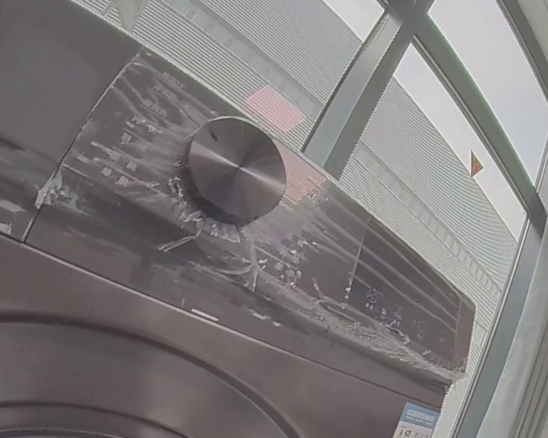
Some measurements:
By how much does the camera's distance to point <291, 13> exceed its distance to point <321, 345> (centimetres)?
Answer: ~99 cm
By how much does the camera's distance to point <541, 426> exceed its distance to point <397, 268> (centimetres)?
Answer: ~131 cm
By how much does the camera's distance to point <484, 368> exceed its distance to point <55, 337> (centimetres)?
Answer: ~147 cm
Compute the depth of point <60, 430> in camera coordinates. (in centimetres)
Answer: ~18 cm
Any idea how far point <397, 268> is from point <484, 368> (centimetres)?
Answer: ~185 cm
